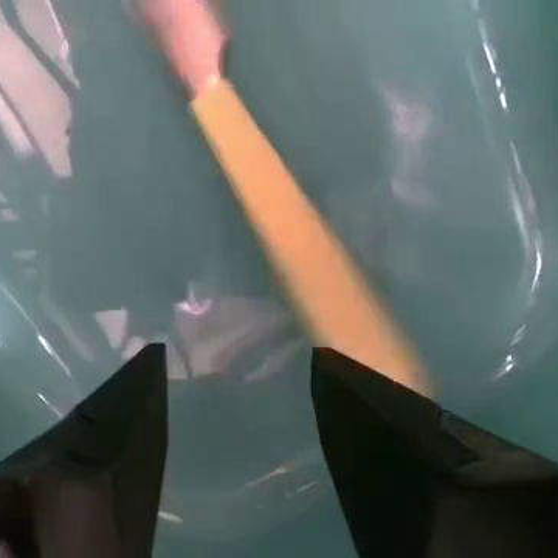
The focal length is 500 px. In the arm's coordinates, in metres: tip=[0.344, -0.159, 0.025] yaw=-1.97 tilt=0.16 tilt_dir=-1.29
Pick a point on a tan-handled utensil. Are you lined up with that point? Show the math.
Tan-handled utensil: pixel (296, 233)
Where the gripper would land: (234, 324)
Gap right in the image ≈ 0.016 m
Gap up in the image ≈ 0.024 m
Image right, in the arm's axes = (cos(yaw), sin(yaw)) = (cos(-1.97), sin(-1.97)) = (-0.389, -0.921)
Image up, in the arm's axes = (-sin(yaw), cos(yaw)) = (0.921, -0.389)
Move = gap right × image right + gap up × image up = 0.016 × (-0.389, -0.921) + 0.024 × (0.921, -0.389) = (0.016, -0.024) m
Target = tip + move = (0.344, -0.159) + (0.016, -0.024) = (0.360, -0.183) m
Length of the move = √(0.016² + (-0.024)²) = 0.029 m
Lined up (within 0.02 m)? 0.029 ≥ 0.02, so no
